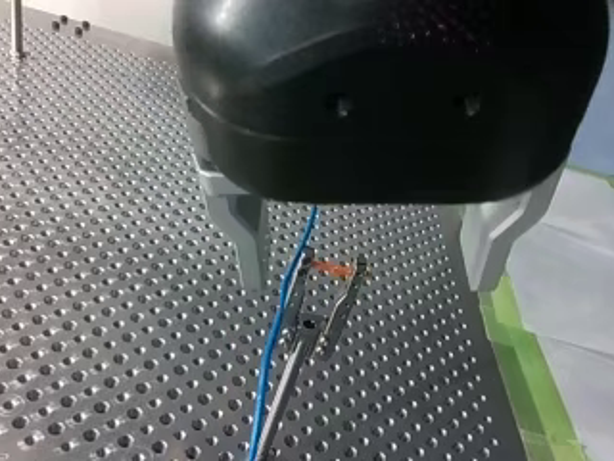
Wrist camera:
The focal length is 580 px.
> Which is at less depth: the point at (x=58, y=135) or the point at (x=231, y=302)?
The point at (x=231, y=302).
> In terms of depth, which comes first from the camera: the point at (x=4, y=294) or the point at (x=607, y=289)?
The point at (x=4, y=294).
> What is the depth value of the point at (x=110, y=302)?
Roughly 432mm.
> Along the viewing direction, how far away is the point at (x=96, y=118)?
Roughly 643mm.
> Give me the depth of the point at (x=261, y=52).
Roughly 77mm.
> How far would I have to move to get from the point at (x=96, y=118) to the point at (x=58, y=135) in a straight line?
Roughly 59mm.
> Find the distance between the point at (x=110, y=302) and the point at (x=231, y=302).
Roughly 90mm.
